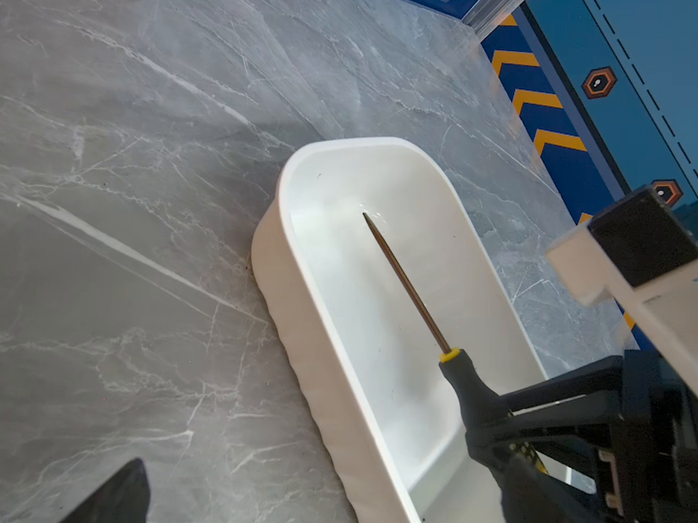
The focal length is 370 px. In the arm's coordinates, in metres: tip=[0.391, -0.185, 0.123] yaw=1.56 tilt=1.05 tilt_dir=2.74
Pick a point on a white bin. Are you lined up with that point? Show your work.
White bin: at (354, 333)
Where the gripper would land if it went straight down: (199, 479)
Offset right in the picture: about 0.094 m
Offset up in the picture: about 0.083 m
Picture right, in the arm's axes = (cos(yaw), sin(yaw)) = (cos(1.56), sin(1.56)) = (0.011, 1.000)
Picture up, in the arm's axes = (-sin(yaw), cos(yaw)) = (-1.000, 0.011)
Move = offset right * picture right + offset up * picture up = 0.094 * (0.011, 1.000) + 0.083 * (-1.000, 0.011) = (-0.082, 0.095) m
Target = tip + move = (0.391, -0.185) + (-0.082, 0.095) = (0.309, -0.090) m
Distance to move = sqrt((-0.082)^2 + 0.095^2) = 0.125 m
Lined up (within 0.02 m)? 0.125 >= 0.02, so no
